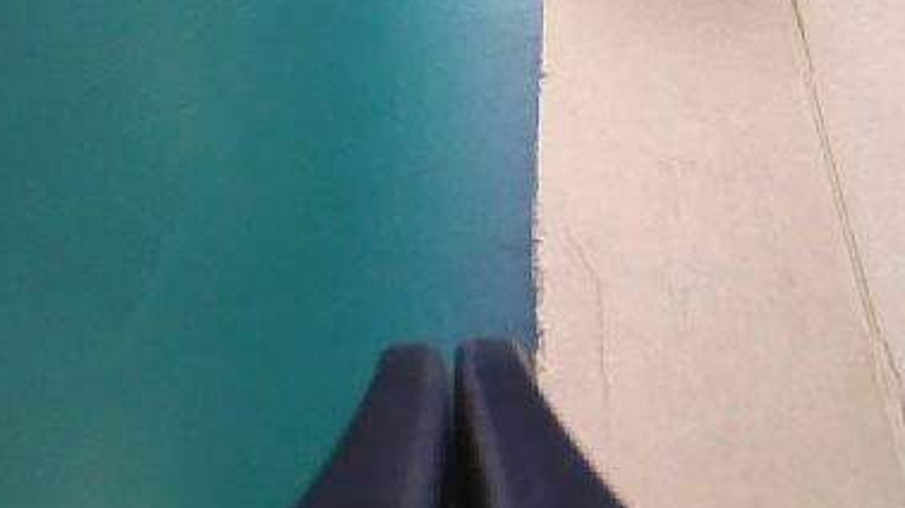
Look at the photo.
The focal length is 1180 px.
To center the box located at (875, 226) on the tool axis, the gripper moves 5.3 inches right and 3.5 inches down.
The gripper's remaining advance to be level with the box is 9.0 inches.
